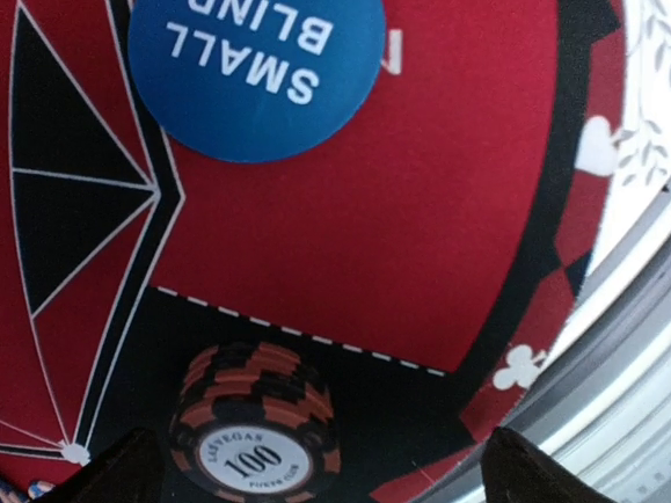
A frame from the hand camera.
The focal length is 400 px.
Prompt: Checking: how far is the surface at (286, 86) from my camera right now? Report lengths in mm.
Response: 67

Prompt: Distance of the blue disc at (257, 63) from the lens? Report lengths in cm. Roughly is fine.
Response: 6

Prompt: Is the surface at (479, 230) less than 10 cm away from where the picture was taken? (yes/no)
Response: yes

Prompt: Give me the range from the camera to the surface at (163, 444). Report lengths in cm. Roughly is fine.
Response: 11

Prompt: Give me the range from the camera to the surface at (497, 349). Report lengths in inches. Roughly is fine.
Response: 4

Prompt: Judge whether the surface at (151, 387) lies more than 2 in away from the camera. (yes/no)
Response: yes

